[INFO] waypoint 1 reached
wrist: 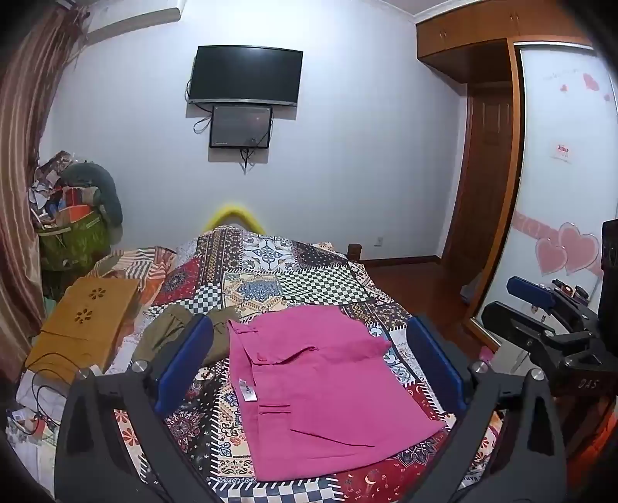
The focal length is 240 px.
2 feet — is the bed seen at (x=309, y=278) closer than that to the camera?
no
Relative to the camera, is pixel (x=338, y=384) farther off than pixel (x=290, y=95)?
no
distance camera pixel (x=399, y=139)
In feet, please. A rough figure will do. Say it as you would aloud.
six feet
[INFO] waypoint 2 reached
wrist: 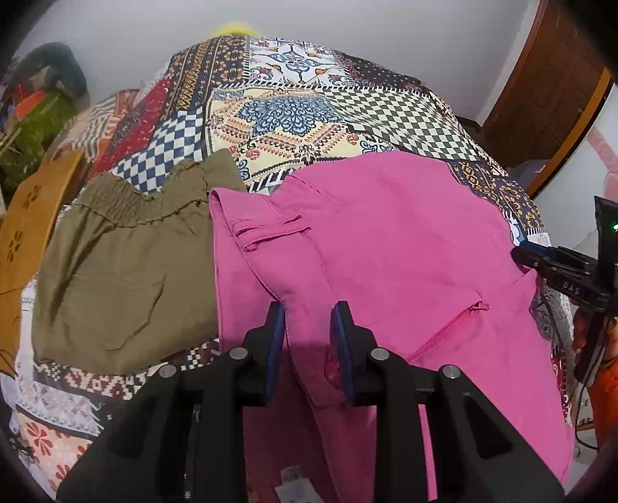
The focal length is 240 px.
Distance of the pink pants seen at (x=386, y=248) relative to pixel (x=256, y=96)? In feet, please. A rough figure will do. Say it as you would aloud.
one foot
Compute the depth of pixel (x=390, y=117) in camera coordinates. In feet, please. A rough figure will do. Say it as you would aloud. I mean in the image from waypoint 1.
five feet
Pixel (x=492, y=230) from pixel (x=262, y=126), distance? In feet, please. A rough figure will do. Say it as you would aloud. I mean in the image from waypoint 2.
one foot
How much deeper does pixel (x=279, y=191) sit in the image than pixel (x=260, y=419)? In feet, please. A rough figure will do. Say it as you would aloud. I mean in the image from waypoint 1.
five feet
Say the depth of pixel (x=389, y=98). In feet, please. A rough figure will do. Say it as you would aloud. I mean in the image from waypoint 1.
five feet
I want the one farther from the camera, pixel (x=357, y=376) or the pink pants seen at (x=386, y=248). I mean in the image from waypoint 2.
the pink pants seen at (x=386, y=248)
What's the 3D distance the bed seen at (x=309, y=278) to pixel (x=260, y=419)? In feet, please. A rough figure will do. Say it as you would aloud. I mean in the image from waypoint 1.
two feet
